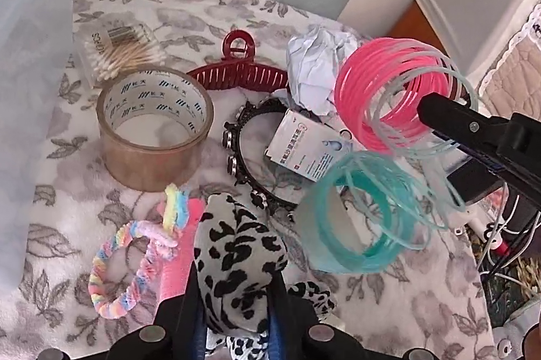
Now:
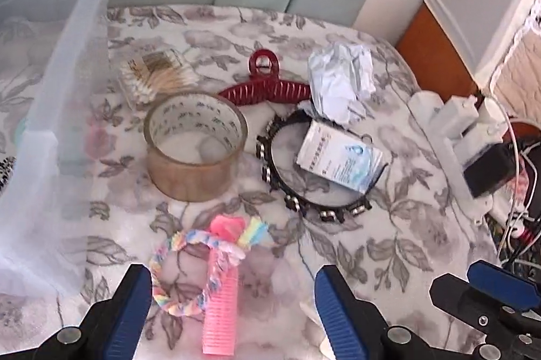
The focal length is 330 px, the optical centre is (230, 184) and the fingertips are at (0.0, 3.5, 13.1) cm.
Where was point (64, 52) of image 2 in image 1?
out of view
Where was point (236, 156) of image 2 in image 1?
[199, 143]
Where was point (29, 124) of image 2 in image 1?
out of view
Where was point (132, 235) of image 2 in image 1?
[78, 225]
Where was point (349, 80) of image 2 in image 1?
[331, 68]
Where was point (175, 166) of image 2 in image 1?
[128, 149]
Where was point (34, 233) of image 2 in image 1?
out of view
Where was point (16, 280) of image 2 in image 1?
out of view
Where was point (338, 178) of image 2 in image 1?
[312, 175]
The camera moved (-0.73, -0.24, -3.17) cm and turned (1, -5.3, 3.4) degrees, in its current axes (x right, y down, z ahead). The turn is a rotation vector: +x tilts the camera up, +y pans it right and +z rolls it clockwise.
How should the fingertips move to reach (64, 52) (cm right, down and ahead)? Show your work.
Match in image 1: out of view, so can't triangulate
Depth by eye ~ 13.7 cm
Right of the camera ~ -8.1 cm
Down from the camera ~ -6.5 cm
Offset = (right, down, depth) - fingertips = (-8.1, -6.5, 13.7) - (0.0, 3.5, 13.1) = (-8.1, -10.0, 0.6) cm
Between the fingers? no
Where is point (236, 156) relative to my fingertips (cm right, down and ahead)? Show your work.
Match in image 1: (199, 143)
Lens distortion: small
With the camera's turn undone = (199, 143) rotated by (-1, 5.3, -3.4) degrees = (227, 150)
Shift in x = 227 - 236 = -9 px, too small to triangulate
Depth by eye ~ 25.7 cm
Right of the camera = (x - centre x) * depth / focal length = (236 - 230) * 25.7 / 330 = 0.5 cm
Down from the camera = (y - centre y) * depth / focal length = (156 - 184) * 25.7 / 330 = -2.2 cm
Offset = (right, down, depth) - fingertips = (0.5, -2.2, 25.7) - (0.0, 3.5, 13.1) = (0.5, -5.7, 12.6) cm
Between the fingers? no
